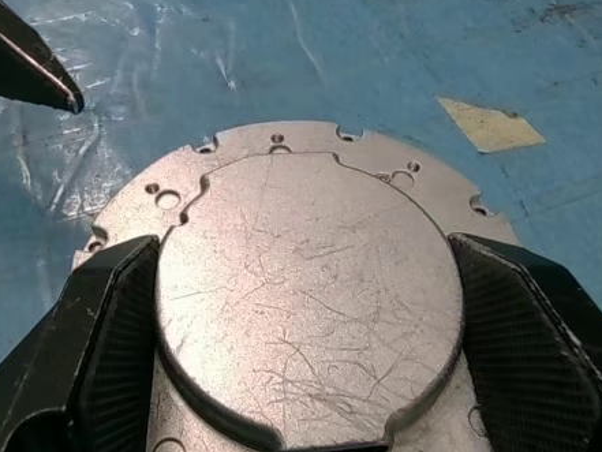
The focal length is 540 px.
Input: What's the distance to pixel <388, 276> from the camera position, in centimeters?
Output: Around 9.6 centimeters.
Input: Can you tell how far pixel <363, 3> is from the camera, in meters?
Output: Around 0.224 meters.
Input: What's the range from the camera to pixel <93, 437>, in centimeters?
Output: Around 6.2 centimeters.
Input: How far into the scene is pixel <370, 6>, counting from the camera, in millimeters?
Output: Around 223 millimeters.
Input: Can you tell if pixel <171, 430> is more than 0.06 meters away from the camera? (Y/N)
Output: Y.
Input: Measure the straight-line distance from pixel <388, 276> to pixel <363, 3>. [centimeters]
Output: Around 16.3 centimeters.
